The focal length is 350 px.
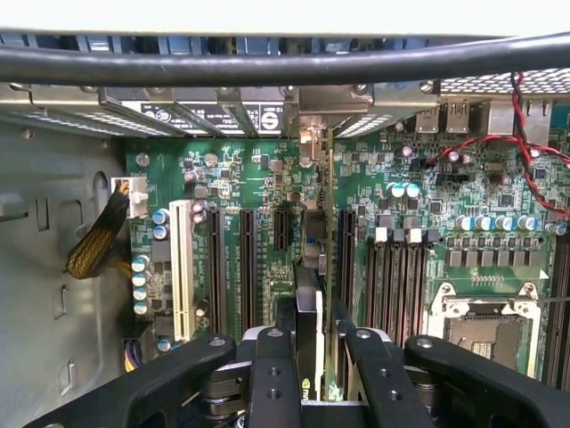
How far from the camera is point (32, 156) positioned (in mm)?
144

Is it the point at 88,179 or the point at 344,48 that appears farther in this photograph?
the point at 88,179

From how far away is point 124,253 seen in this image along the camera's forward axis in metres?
0.219

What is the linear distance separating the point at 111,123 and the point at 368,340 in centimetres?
13.1

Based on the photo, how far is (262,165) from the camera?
217 millimetres

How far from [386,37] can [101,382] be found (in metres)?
0.226

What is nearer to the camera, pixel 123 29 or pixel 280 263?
pixel 123 29

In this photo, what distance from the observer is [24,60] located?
6.7 cm

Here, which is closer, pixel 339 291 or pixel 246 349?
pixel 246 349

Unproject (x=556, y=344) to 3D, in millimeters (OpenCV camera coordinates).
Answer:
(183, 85, 234)

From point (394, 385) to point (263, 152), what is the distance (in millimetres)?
164

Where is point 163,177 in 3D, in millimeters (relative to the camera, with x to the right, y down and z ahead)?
(-75, -25, 217)

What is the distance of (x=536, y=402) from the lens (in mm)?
74

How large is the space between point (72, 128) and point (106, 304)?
4.19 inches

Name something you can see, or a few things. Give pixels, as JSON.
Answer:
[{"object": "gpu", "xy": [306, 302]}, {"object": "black cable", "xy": [286, 61]}]

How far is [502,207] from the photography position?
223mm

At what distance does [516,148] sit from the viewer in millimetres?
218

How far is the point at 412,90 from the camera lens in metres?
0.105
